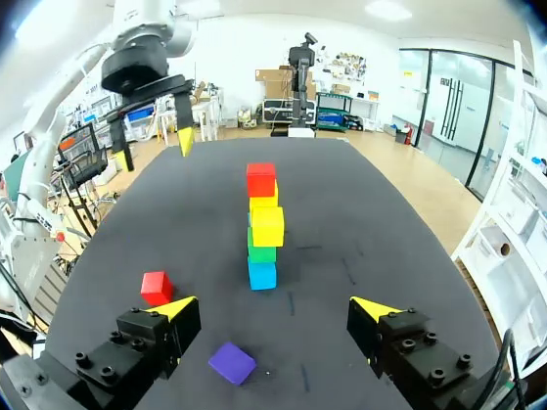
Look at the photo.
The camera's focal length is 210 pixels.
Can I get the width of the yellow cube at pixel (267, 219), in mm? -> 31 mm
